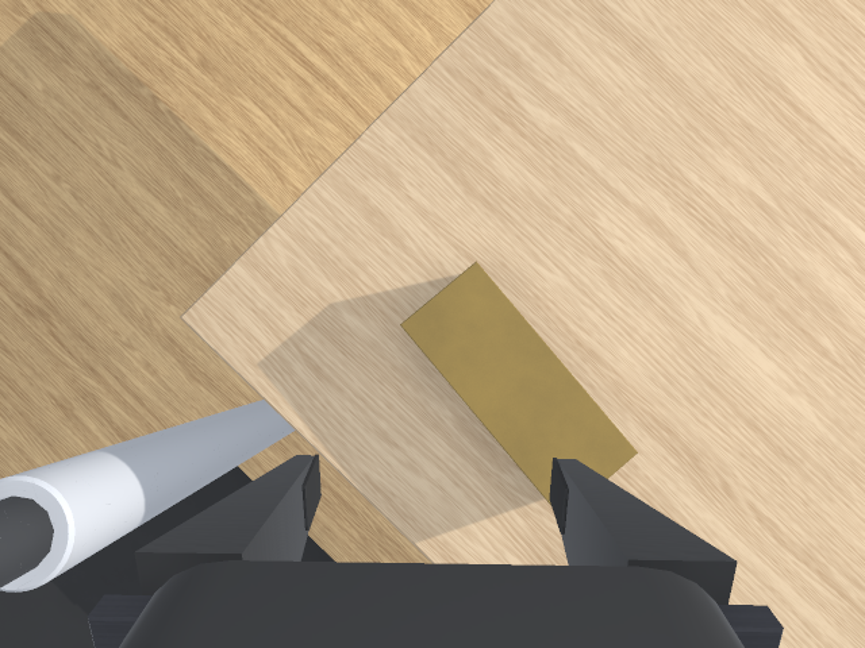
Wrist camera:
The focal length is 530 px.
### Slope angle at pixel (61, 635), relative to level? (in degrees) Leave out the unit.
90

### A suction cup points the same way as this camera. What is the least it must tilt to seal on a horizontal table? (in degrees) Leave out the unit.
3

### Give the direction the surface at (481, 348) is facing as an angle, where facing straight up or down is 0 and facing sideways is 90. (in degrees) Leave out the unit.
0

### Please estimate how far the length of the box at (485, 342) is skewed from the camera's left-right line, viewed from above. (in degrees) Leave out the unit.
50

